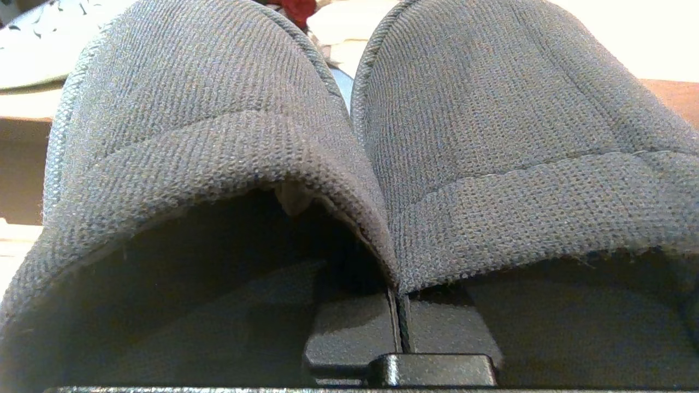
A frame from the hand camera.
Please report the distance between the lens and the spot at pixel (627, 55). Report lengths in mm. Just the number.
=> 679
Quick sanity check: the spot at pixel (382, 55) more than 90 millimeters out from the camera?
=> yes
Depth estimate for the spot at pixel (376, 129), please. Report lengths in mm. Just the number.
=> 118
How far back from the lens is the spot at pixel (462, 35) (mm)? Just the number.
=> 118
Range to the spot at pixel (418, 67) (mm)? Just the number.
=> 120
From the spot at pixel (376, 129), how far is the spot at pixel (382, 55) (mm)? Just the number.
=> 33
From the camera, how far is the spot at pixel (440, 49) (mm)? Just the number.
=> 119
